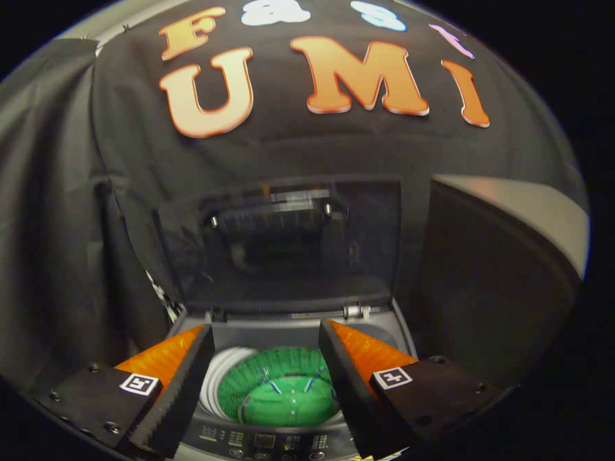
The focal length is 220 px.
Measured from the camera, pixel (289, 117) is 55cm away.
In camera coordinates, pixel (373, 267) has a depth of 34cm.
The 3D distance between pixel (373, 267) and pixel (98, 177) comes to 84cm.
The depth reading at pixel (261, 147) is 59cm.
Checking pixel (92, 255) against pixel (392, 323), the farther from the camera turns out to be pixel (92, 255).
